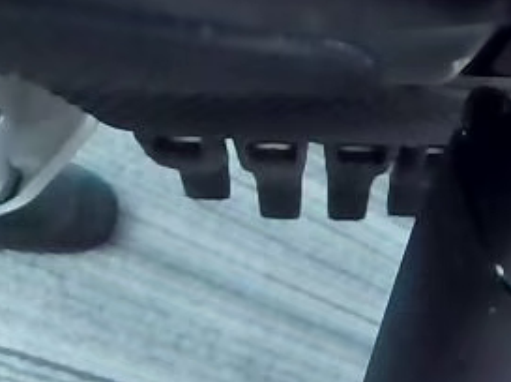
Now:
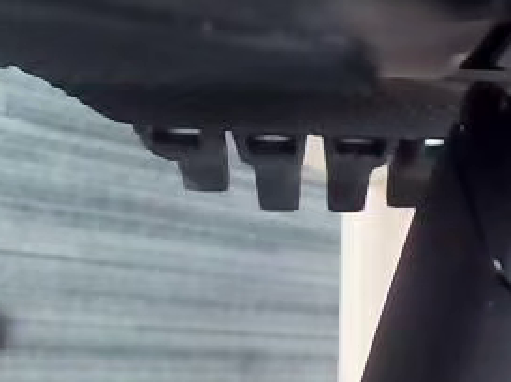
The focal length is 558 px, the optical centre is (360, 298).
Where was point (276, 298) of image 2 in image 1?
hidden
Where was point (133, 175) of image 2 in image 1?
hidden
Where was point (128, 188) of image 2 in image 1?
hidden
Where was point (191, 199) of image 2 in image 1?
hidden
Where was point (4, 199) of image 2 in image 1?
hidden
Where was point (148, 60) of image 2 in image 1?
on the gripper
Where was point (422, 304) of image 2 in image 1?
on the gripper
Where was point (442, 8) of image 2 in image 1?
on the gripper
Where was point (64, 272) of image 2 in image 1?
hidden
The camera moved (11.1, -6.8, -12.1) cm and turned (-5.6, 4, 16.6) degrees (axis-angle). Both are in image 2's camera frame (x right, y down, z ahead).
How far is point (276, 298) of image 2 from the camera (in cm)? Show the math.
In image 1: hidden, so can't triangulate
Estimated depth ~ 67.0 cm
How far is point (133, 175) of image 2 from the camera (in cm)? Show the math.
In image 1: hidden, so can't triangulate
Estimated depth ~ 60.3 cm
